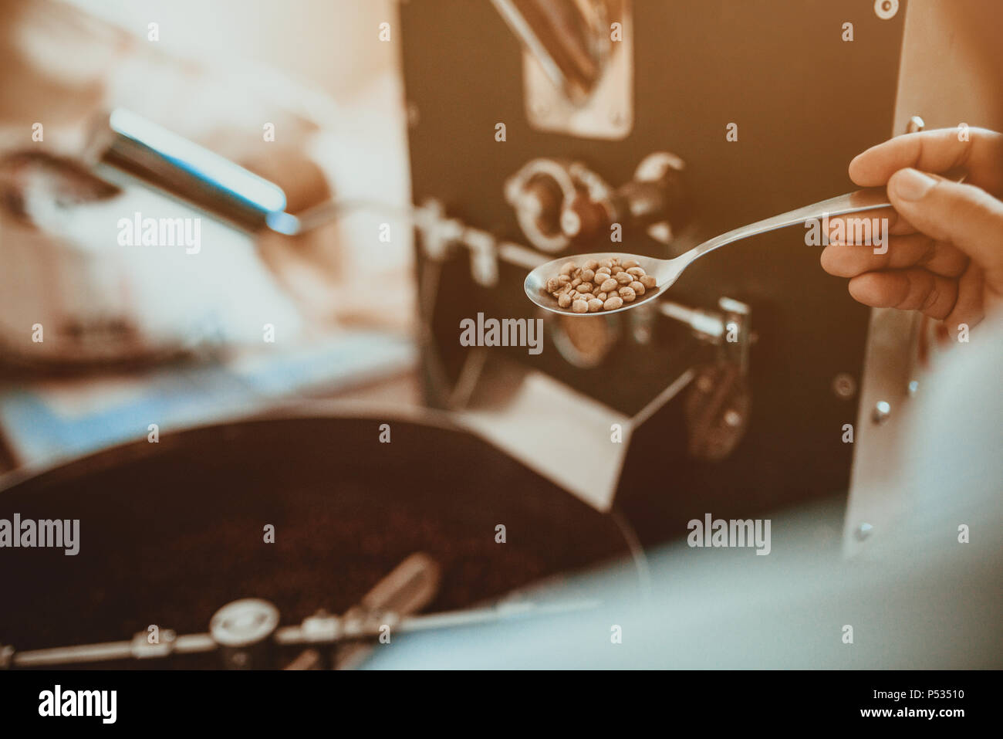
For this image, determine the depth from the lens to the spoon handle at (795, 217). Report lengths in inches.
About 18.5in.
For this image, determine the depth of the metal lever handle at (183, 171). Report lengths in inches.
About 22.9in.
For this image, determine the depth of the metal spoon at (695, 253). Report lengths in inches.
About 19.7in.
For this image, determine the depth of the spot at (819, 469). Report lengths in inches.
About 21.8in.
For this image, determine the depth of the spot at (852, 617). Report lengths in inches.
About 22.7in.
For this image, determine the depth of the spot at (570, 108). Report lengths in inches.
About 22.0in.
